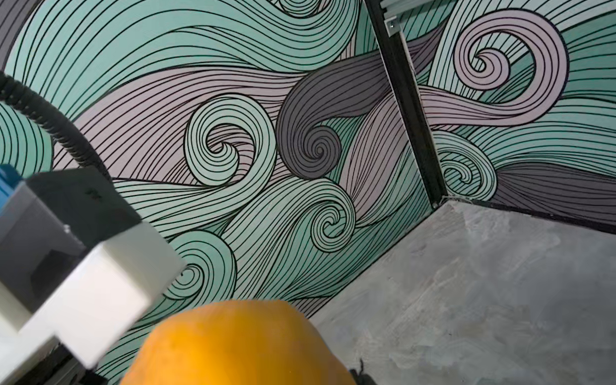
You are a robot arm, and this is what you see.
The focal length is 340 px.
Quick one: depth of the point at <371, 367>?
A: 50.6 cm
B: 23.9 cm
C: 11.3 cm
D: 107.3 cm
A

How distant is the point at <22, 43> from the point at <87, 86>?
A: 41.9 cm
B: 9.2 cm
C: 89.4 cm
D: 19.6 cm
B

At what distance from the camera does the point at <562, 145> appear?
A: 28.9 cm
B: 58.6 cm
B

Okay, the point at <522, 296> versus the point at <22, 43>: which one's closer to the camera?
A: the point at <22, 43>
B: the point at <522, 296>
A

